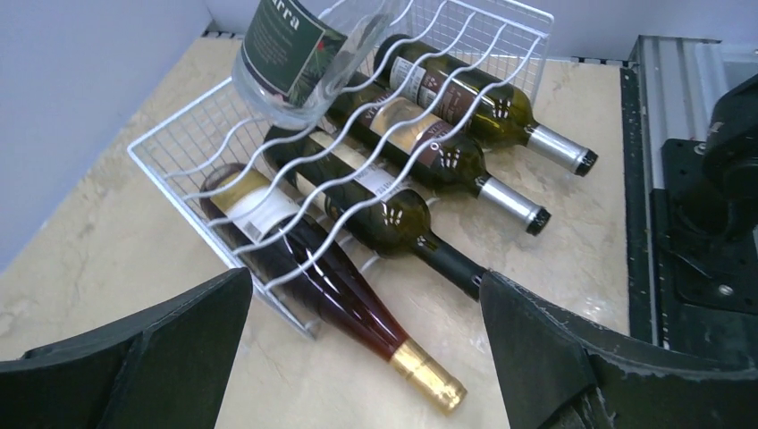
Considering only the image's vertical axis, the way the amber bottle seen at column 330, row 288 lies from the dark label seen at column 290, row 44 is down.
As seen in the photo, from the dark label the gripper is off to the right.
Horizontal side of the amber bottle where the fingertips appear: right
